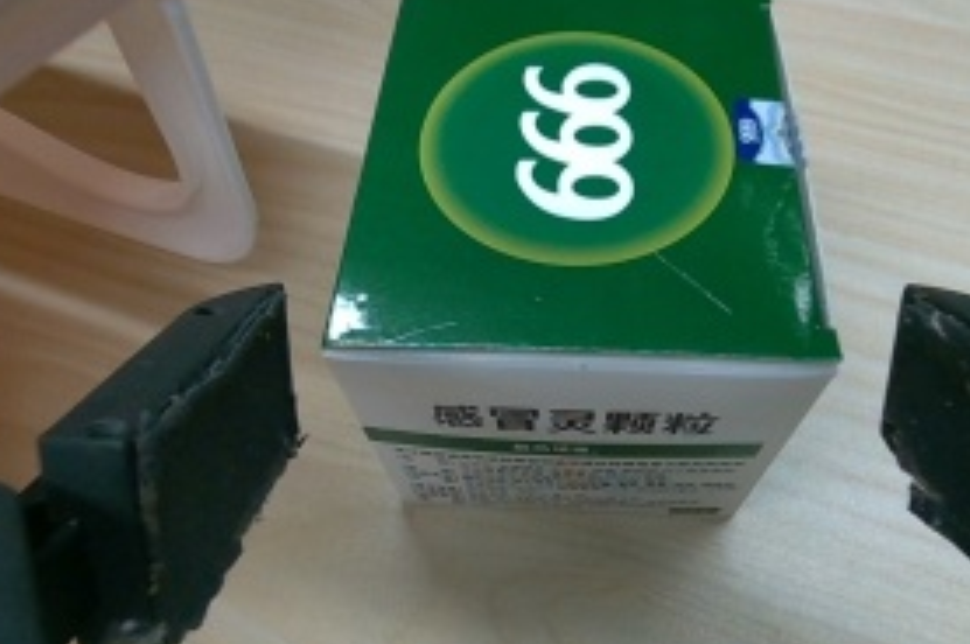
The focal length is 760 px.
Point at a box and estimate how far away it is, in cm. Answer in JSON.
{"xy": [586, 232], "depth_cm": 12.2}
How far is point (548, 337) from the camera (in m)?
0.11
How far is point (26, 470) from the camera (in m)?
0.18
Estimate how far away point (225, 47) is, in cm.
26.7
